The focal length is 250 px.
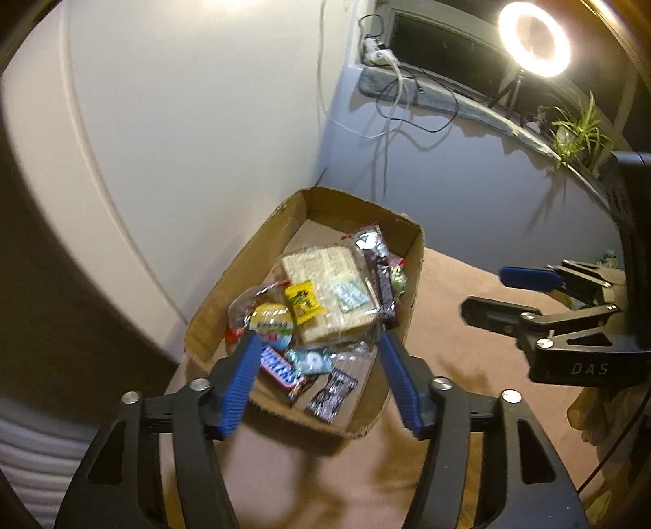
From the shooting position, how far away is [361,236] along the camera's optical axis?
29.7cm

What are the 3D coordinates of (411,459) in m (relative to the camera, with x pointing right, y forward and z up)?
(0.089, 0.183, -0.192)

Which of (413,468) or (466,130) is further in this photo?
(466,130)

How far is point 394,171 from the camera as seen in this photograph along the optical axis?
0.675m

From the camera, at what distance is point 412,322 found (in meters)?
0.284

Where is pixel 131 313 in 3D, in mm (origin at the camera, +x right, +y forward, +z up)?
(-137, 139, -33)

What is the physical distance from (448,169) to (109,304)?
76.3cm

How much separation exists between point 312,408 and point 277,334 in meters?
0.076

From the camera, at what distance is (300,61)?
0.270 meters

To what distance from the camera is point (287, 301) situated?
0.240 meters

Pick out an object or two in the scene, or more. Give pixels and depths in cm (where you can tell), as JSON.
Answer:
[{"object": "lit ring light", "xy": [533, 39]}, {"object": "dark wrapped bar", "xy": [332, 394], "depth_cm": 20.9}, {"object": "white panel", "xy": [183, 121], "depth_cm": 14.1}, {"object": "big clear-wrapped cracker pack", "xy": [329, 293]}, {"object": "round yellow-lidded cup", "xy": [271, 321], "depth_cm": 22.2}, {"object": "potted plant", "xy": [577, 130]}]

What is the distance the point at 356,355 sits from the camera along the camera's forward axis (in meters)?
0.248

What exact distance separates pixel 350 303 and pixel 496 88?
4.754 ft

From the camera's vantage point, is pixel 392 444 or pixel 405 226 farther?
pixel 405 226

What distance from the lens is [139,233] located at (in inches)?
5.55

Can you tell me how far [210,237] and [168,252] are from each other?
0.067 metres

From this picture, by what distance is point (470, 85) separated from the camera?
87.8 cm

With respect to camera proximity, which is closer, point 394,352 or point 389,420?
point 394,352
